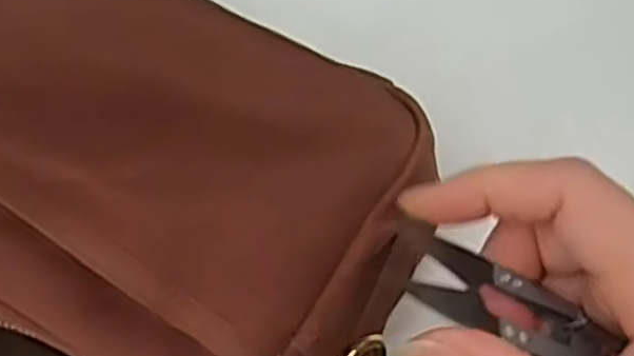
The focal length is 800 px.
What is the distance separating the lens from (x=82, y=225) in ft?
0.712

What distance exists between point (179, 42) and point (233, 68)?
0.020m

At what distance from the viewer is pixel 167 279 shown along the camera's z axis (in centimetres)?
21.5

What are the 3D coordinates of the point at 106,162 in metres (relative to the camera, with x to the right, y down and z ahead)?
(-0.057, -0.004, 0.224)

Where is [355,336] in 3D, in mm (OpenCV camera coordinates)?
(11, 45, 229)

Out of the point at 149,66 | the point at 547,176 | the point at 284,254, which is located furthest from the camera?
the point at 149,66

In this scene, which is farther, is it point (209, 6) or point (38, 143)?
point (209, 6)

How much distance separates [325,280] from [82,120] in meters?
0.082

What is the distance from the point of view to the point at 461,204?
0.202 m

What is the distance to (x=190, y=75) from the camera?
0.241 m

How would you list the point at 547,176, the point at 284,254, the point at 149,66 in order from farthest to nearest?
the point at 149,66 → the point at 284,254 → the point at 547,176

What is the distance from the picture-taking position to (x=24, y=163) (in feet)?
0.734

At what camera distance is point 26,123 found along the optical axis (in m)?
0.232

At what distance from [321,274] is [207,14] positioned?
0.093 meters

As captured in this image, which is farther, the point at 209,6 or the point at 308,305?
the point at 209,6

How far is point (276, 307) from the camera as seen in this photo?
8.60 inches

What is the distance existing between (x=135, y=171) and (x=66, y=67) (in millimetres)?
45

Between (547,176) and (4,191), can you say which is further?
(4,191)

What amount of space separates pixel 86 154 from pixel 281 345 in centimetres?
7.5

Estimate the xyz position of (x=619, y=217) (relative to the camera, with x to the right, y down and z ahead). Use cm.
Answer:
(7.1, 0.9, 18.2)

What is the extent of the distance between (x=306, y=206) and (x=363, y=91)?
0.041m

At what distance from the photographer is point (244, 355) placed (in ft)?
0.707

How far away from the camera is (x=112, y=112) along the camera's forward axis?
23.3cm
